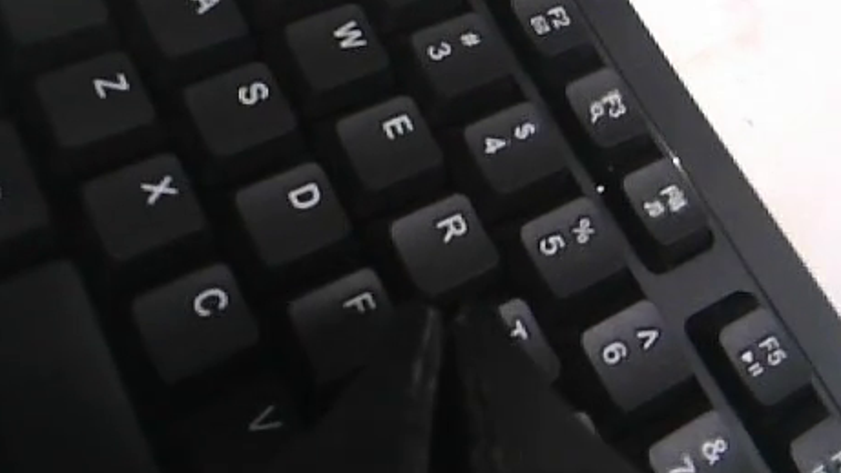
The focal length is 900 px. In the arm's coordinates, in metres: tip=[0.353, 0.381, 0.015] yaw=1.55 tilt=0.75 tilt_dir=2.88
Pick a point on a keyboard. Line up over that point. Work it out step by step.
Keyboard: at (194, 108)
Going straight down, the gripper lands at: (424, 422)
Gap right in the image ≈ -0.037 m
Gap up in the image ≈ 0.046 m
Image right, in the arm's axes = (cos(yaw), sin(yaw)) = (cos(1.55), sin(1.55)) = (0.021, 1.000)
Image up, in the arm's axes = (-sin(yaw), cos(yaw)) = (-1.000, 0.021)
Move = gap right × image right + gap up × image up = -0.037 × (0.021, 1.000) + 0.046 × (-1.000, 0.021) = (-0.047, -0.036) m
Goal = tip + move = (0.353, 0.381) + (-0.047, -0.036) = (0.306, 0.345) m
Length of the move = √((-0.047)² + (-0.036)²) = 0.059 m
Lined up to begin with (within 0.02 m)? 0.059 ≥ 0.02, so no
